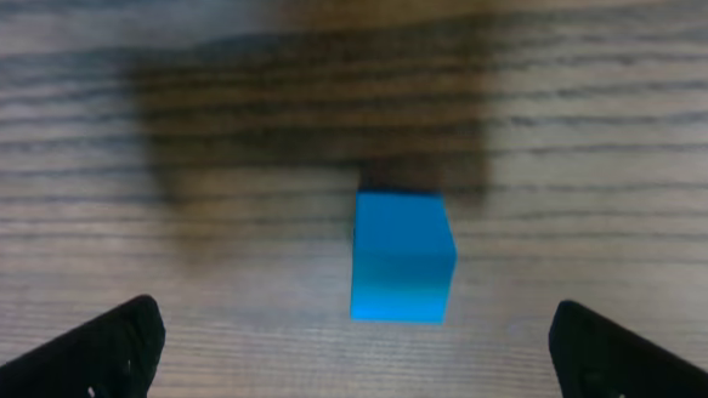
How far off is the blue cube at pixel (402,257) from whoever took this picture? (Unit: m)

0.099

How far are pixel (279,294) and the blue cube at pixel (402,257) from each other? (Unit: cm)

6.1

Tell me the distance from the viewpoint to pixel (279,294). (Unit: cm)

14.2

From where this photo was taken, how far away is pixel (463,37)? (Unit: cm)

9.6

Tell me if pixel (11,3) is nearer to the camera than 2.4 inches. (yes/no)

no

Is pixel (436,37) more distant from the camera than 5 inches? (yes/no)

no

